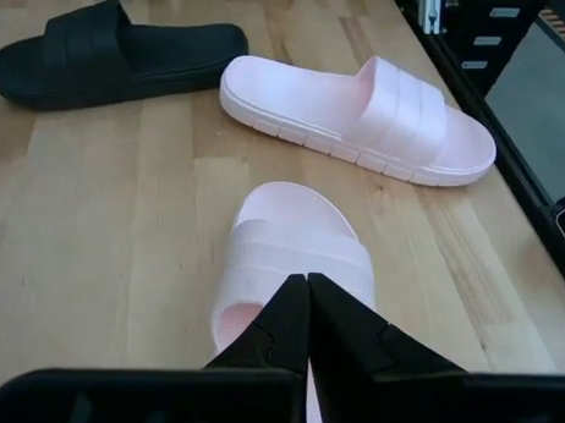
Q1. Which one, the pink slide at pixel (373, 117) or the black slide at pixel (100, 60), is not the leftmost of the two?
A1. the pink slide

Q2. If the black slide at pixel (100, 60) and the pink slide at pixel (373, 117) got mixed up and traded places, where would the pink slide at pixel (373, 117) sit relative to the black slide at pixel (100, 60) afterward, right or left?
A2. left

